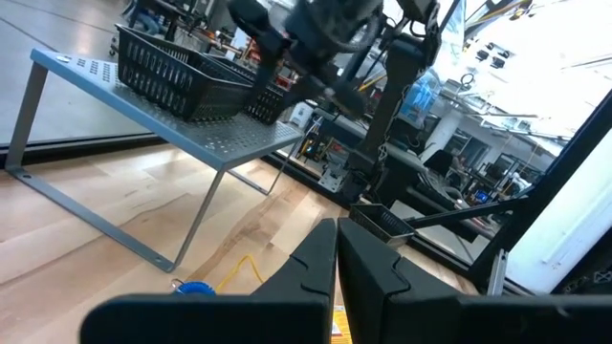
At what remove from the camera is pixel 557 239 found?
355.7cm

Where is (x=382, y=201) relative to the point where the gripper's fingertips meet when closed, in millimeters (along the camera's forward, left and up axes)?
(1036, -261, -76)

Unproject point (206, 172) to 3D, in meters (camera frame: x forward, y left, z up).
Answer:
(0.559, 0.185, 0.005)

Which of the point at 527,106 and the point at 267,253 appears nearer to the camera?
the point at 267,253

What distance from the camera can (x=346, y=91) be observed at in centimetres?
35.8

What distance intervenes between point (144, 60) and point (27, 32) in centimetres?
367.4

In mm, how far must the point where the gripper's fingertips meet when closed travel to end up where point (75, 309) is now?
245

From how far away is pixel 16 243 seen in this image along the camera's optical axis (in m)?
0.261

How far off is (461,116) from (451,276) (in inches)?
130.74

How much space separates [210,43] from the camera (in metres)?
3.845

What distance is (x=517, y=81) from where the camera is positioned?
331.6cm

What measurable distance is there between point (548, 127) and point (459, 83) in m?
1.078

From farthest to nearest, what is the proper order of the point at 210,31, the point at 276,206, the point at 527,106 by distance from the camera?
1. the point at 210,31
2. the point at 527,106
3. the point at 276,206

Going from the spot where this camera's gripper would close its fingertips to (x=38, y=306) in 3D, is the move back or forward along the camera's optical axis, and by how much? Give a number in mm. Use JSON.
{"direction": "forward", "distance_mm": 117}

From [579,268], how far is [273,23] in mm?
4691

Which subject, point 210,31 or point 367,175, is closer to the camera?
point 367,175

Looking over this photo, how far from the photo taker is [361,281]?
7.5cm

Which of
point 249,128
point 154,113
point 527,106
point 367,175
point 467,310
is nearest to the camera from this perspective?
point 467,310

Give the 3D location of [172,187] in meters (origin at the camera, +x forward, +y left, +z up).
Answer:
(0.460, 0.202, -0.019)

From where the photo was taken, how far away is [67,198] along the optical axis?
335mm

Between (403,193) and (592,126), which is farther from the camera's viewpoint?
(403,193)

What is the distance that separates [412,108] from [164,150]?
1.016 m

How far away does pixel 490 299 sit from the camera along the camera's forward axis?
36 mm

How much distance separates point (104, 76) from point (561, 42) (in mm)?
4129

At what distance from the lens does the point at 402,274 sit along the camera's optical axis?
0.066m

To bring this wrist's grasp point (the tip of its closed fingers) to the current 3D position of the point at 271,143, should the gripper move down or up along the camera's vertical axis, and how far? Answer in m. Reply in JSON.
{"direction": "up", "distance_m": 0.061}

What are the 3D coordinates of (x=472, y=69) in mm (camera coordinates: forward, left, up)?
(3396, -1816, 1173)
